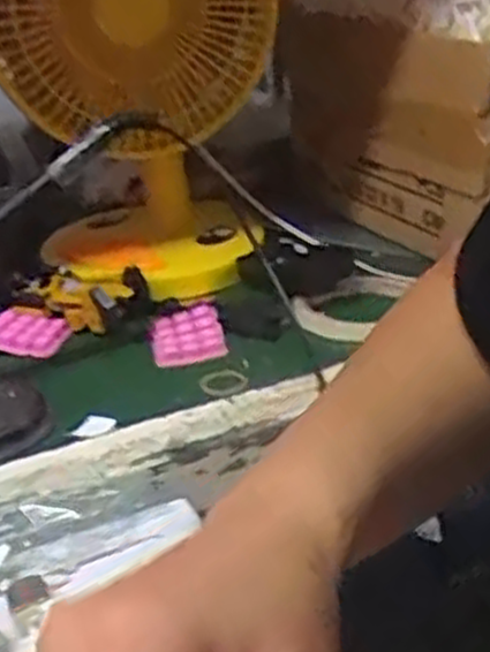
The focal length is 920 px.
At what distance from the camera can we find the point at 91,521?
489mm

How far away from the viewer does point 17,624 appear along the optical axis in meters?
0.420

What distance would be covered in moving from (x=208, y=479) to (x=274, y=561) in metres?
0.280

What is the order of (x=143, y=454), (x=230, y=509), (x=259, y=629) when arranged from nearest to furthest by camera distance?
(x=259, y=629), (x=230, y=509), (x=143, y=454)

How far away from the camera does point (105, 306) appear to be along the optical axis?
0.704m

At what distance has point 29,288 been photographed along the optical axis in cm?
74.6

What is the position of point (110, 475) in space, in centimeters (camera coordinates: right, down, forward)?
(-7.6, 8.4, 51.6)

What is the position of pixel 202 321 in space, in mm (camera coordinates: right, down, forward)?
(-31, -2, 680)

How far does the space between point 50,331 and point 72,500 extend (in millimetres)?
226

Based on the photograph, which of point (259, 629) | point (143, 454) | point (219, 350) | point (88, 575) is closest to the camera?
point (259, 629)

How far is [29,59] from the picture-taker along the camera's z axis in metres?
0.661

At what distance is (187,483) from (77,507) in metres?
0.067

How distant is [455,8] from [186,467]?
415 mm

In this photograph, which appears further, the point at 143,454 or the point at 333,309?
the point at 333,309

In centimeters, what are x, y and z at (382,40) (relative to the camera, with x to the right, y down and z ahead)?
(11.4, -23.5, 77.6)

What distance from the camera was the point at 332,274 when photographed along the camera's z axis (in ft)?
2.361

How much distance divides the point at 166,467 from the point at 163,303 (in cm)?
22.1

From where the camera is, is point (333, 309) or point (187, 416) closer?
point (187, 416)

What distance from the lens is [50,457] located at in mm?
534

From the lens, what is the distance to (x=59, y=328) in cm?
70.3

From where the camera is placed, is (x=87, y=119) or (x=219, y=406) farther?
(x=87, y=119)

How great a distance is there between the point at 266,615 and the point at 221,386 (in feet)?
1.253

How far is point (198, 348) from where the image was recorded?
0.661 metres
